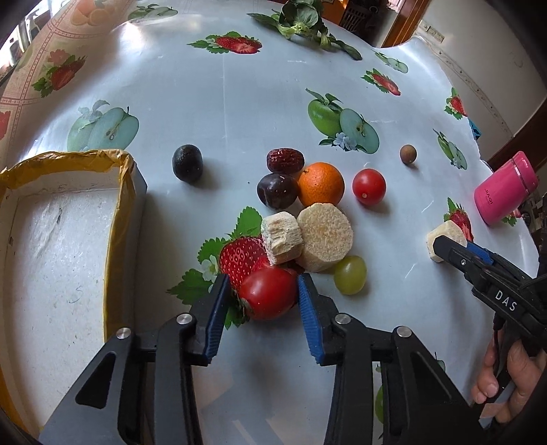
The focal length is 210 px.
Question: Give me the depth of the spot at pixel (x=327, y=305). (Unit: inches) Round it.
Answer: 4in

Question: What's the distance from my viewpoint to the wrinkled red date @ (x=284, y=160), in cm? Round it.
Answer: 15cm

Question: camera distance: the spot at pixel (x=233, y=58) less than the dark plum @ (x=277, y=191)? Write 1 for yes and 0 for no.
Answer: 0

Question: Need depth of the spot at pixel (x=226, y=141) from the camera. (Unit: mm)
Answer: 162mm

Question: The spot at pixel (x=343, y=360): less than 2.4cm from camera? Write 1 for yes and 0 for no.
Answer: 0

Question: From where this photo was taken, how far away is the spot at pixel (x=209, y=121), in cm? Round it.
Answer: 16cm

